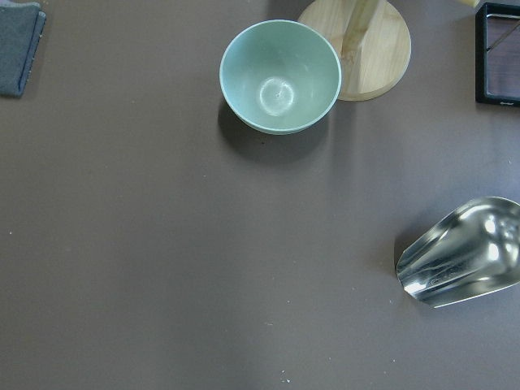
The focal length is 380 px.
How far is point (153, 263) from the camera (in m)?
0.430
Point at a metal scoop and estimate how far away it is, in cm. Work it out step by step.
Position in the image: (465, 259)
Opposite edges: (450, 213), (474, 296)
Size in pixels = √((474 - 450)² + (296 - 213)²) = 86 px
Real size ≈ 9.2 cm
Distance from the camera = focal length · real size / size in pixels = 380 · 9.2 / 86 = 40.7 cm
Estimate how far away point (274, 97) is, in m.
0.462
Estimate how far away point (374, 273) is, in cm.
43.2
